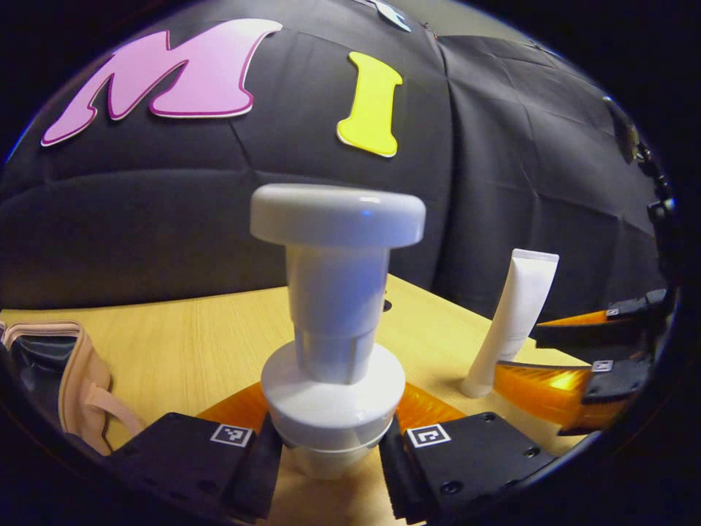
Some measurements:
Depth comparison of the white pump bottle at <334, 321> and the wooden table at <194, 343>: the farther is the wooden table.
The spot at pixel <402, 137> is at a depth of 45 centimeters.
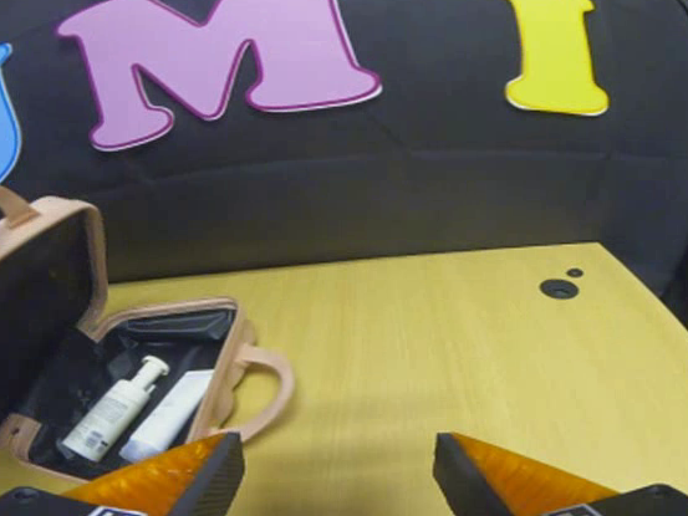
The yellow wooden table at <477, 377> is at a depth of 38 centimeters.
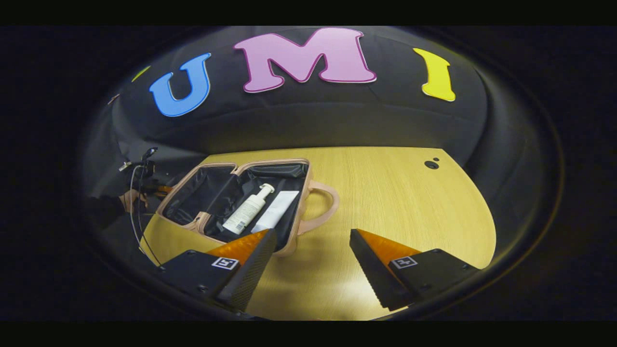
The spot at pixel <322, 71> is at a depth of 32 centimeters.
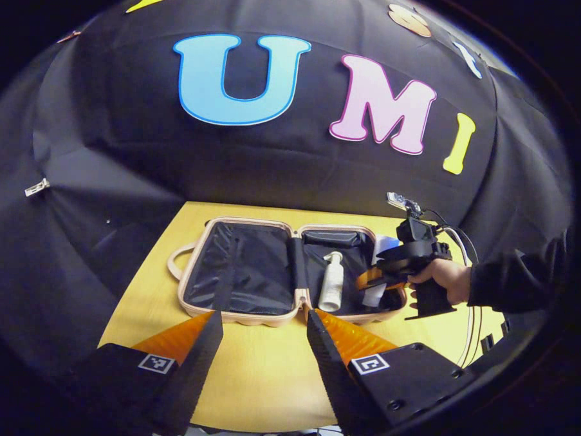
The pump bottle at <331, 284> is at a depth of 42 centimeters.
